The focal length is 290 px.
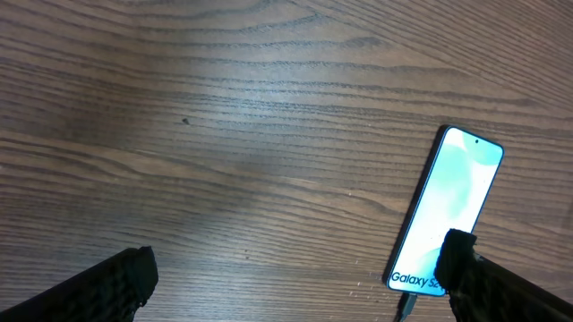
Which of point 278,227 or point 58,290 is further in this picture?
point 278,227

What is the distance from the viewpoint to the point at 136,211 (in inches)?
7.64

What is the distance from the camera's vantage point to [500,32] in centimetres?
25.1

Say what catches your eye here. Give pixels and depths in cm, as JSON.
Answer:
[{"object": "phone", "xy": [448, 206], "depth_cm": 26.3}]

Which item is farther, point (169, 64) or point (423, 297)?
point (423, 297)

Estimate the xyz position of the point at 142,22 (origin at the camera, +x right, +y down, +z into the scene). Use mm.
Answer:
(-87, -84, 173)

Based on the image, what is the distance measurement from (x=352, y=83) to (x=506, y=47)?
156 mm

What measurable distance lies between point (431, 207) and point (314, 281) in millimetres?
122

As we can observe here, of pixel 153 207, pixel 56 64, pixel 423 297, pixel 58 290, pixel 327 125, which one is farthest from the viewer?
pixel 423 297

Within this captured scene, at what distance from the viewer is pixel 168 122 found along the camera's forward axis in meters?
0.189

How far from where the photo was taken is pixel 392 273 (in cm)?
26.2

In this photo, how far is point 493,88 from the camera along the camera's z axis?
261mm

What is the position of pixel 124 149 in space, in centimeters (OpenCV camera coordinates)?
(-10.3, -0.8, 18.5)

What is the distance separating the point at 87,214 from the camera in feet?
0.609

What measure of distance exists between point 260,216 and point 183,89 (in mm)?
104

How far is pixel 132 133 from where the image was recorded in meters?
0.184

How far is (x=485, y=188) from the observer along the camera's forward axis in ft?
0.885

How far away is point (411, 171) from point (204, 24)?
7.83 inches
